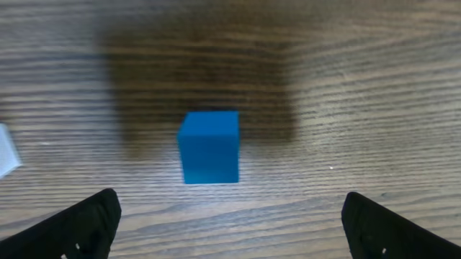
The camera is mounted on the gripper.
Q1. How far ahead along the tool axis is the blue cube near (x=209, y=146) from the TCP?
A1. 1.1 cm

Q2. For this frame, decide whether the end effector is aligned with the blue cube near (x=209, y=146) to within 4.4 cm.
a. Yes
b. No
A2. a.

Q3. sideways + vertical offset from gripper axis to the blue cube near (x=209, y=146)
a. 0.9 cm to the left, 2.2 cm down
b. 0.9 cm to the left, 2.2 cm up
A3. b.

